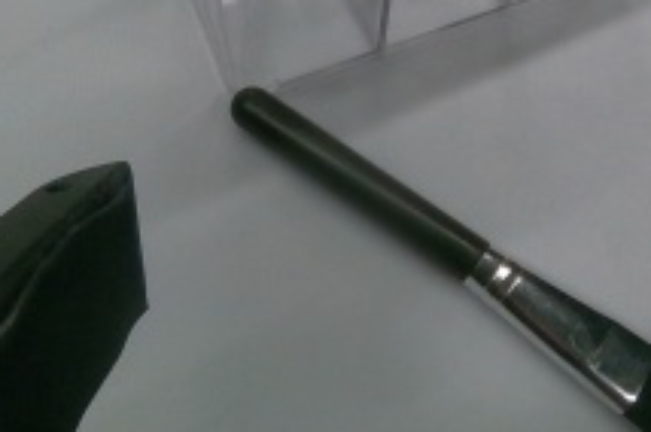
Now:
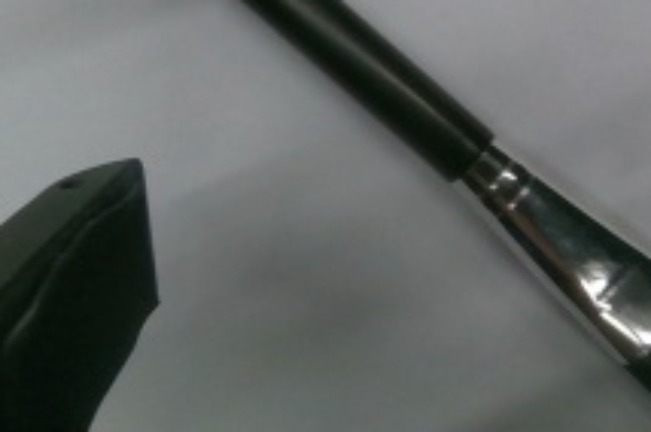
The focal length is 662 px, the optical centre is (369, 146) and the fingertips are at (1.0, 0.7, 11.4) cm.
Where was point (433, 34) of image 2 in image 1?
[435, 185]
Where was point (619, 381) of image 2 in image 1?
[618, 429]
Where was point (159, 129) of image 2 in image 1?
[231, 265]
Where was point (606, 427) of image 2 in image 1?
out of view
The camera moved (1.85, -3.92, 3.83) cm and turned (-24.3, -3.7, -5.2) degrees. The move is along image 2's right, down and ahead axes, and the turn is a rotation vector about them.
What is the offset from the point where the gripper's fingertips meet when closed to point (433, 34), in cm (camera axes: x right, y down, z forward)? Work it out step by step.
Same point in image 1: (435, 185)
Lens distortion: small
With the camera's turn undone = (435, 185) rotated by (24.3, 3.7, 5.2) degrees = (494, -99)
Disparity in y = -99 - 34 = -133 px
Pixels from centre = -99 - 146 = -245 px
Depth = (focal length · move down - pixels from centre · move ahead) / disparity = (662 · (-3.92) - (-245) · 3.83) / (-133) = (-2595.04 - (-938.35)) / (-133) = -1656.69 / (-133) = 12.5 cm
Right of the camera = (x - centre x) · depth / focal length = (433 - 369) · 12.5 / 662 = 1.2 cm
Down from the camera = (y - centre y) · depth / focal length = (34 - 146) · 12.5 / 662 = -2.1 cm
From the fingertips = (right, down, depth) - fingertips = (1.2, -2.1, 12.5) - (1.0, 0.7, 11.4) = (0.2, -2.8, 1.1) cm
Between the fingers? no
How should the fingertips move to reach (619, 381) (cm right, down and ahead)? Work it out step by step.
Same point in image 1: (618, 429)
Lens distortion: small
With the camera's turn undone = (618, 429) rotated by (24.3, 3.7, 5.2) degrees = (631, 157)
Disparity in y = 157 - 381 = -224 px
Pixels from centre = 157 - 146 = 11 px
Depth = (focal length · move down - pixels from centre · move ahead) / disparity = (662 · (-3.92) - 11 · 3.83) / (-224) = (-2595.04 - 42.13) / (-224) = -2637.17 / (-224) = 11.8 cm
Right of the camera = (x - centre x) · depth / focal length = (619 - 369) · 11.8 / 662 = 4.5 cm
Down from the camera = (y - centre y) · depth / focal length = (381 - 146) · 11.8 / 662 = 4.2 cm
From the fingertips = (right, down, depth) - fingertips = (4.5, 4.2, 11.8) - (1.0, 0.7, 11.4) = (3.5, 3.5, 0.4) cm
Between the fingers? no
